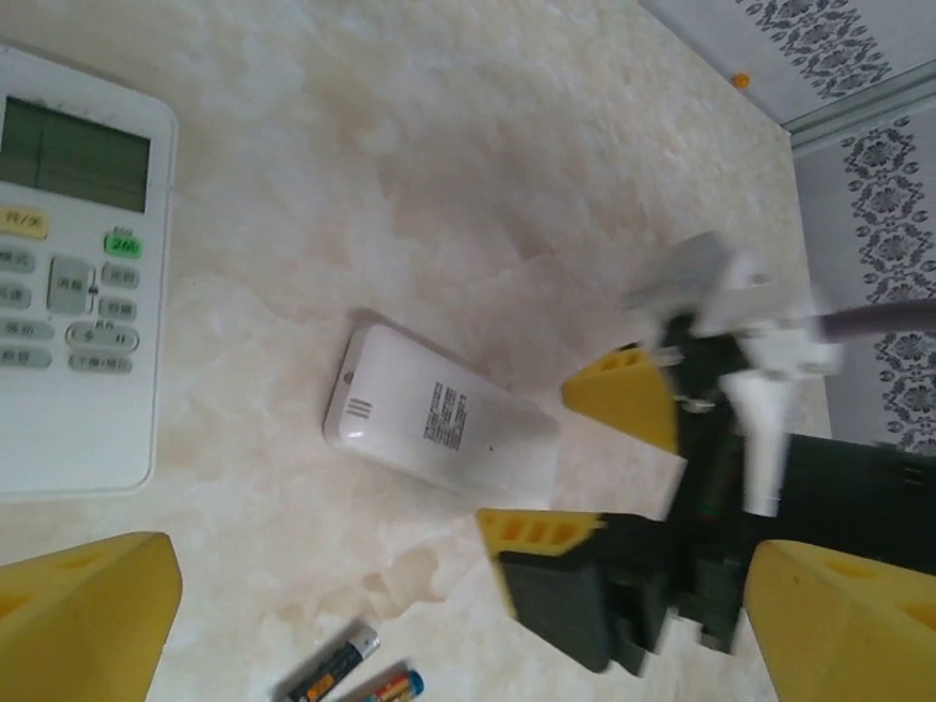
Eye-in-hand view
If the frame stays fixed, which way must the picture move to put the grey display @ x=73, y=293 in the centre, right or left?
right

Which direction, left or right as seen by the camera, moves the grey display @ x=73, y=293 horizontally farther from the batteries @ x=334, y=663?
left

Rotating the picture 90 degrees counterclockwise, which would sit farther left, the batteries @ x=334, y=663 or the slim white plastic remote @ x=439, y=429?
the slim white plastic remote

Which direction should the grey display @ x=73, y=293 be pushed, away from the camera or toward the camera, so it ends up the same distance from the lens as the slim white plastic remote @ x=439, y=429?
away from the camera

